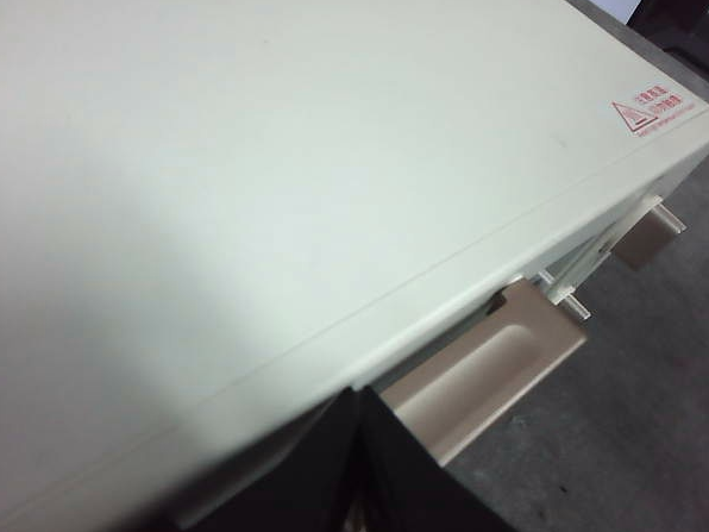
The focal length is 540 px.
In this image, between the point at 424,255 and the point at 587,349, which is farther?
the point at 587,349

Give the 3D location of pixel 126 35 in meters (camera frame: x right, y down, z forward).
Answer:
(-0.069, -0.070, 0.167)

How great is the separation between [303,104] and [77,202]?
0.231ft

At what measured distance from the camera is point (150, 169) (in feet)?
0.457

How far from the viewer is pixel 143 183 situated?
136 mm

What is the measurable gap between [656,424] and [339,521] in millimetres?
358

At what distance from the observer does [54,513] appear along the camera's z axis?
94 millimetres

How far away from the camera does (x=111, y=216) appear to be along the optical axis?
5.10 inches

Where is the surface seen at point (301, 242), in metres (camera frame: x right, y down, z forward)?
(-0.013, -0.006, 0.135)

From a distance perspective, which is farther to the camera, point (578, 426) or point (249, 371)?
point (578, 426)

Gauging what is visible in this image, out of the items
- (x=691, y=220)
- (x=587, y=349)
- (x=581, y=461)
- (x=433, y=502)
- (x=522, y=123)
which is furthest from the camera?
(x=691, y=220)

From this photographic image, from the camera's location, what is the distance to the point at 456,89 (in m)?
0.187

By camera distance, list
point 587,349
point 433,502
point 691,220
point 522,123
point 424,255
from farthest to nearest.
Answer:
point 691,220, point 587,349, point 522,123, point 424,255, point 433,502

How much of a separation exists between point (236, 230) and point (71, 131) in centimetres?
5.2

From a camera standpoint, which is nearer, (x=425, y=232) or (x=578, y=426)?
(x=425, y=232)

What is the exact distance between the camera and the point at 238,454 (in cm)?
10.8

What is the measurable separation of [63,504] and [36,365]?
0.028m

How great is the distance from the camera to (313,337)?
121mm

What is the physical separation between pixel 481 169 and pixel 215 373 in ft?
0.327

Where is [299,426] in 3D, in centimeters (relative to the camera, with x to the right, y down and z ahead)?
(-1.2, 3.5, 11.7)

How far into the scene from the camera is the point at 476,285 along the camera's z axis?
0.455 ft

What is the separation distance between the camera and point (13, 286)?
11.6 cm

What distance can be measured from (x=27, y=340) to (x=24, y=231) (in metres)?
0.028
